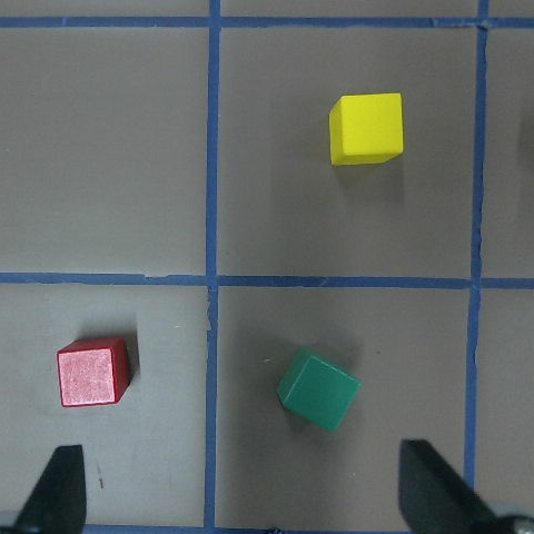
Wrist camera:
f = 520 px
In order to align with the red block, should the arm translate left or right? Looks like left.
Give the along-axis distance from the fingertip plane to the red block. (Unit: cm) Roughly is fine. I'd say 26 centimeters.
